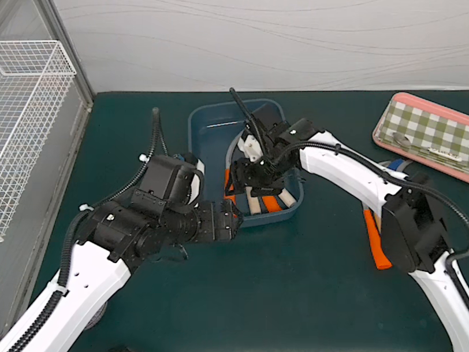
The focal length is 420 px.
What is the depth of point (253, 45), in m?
1.137
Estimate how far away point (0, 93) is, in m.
0.798
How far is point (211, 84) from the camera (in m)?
1.243
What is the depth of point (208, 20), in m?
1.103
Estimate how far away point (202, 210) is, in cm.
67.1
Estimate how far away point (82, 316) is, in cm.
46.2
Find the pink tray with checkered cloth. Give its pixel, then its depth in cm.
(442, 137), 113.2 cm
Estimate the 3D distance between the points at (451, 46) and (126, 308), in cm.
104.5
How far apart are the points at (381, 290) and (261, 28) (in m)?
0.696
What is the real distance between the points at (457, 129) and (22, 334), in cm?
105.5
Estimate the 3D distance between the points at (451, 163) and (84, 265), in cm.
90.7
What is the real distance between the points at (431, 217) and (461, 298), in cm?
13.9
